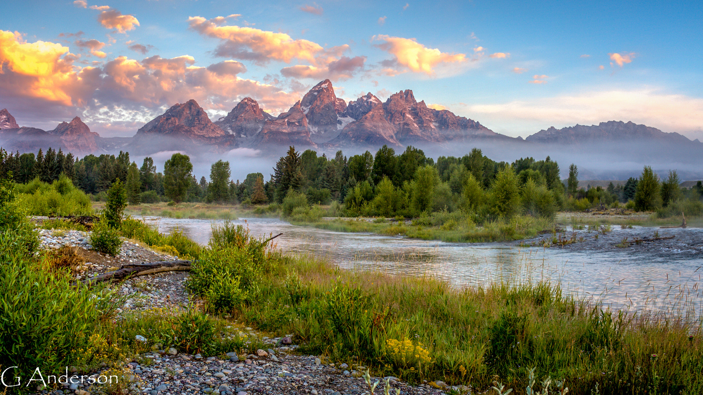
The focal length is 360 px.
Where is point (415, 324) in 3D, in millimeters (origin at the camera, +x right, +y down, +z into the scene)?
(991, 1973, 5633)

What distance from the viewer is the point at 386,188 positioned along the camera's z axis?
52.1 metres

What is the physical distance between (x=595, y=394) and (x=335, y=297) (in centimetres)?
313

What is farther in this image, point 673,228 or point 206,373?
point 673,228

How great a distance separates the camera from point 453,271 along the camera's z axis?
537 inches

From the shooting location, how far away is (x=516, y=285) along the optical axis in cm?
887

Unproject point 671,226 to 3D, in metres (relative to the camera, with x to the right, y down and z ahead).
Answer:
(25.82, 2.37, 29.20)

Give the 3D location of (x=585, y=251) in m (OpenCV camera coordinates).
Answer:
(12.50, 2.89, 19.38)

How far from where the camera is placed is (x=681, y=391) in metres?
3.64

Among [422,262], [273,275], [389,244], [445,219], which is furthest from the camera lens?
[445,219]

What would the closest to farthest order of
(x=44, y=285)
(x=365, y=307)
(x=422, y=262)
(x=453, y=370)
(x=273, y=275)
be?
1. (x=44, y=285)
2. (x=453, y=370)
3. (x=365, y=307)
4. (x=273, y=275)
5. (x=422, y=262)

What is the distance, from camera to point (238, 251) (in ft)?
27.7

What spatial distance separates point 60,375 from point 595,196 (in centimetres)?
9448

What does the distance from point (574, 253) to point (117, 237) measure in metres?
20.1

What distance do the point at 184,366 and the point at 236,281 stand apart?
3.00 m

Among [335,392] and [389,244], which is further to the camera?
[389,244]

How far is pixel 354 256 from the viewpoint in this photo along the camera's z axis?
18.0m

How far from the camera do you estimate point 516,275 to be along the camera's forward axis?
12094 millimetres

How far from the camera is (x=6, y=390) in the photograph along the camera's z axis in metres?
2.90

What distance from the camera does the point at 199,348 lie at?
4406 mm

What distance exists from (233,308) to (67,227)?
1062 cm

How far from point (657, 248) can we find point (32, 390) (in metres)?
24.4

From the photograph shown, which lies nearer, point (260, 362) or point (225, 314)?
point (260, 362)
